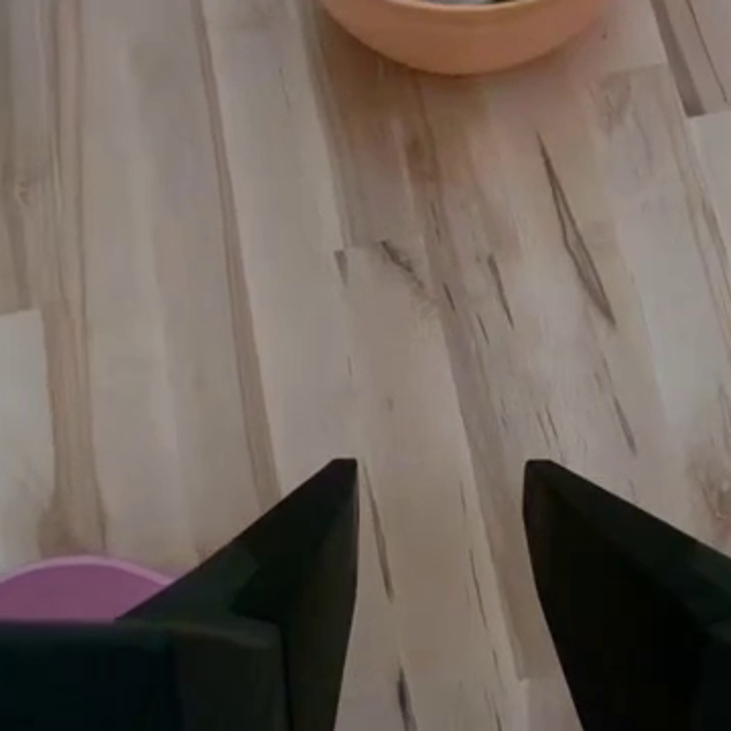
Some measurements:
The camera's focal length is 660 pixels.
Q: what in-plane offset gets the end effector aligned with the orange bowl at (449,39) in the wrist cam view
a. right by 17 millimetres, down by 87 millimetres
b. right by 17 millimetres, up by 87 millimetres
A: b
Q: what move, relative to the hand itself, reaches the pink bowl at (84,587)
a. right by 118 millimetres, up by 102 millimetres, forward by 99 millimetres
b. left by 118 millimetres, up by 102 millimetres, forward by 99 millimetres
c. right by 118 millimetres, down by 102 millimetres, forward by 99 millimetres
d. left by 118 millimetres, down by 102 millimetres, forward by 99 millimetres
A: d
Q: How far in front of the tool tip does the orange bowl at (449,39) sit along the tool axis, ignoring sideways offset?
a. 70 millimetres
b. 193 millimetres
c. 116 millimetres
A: b
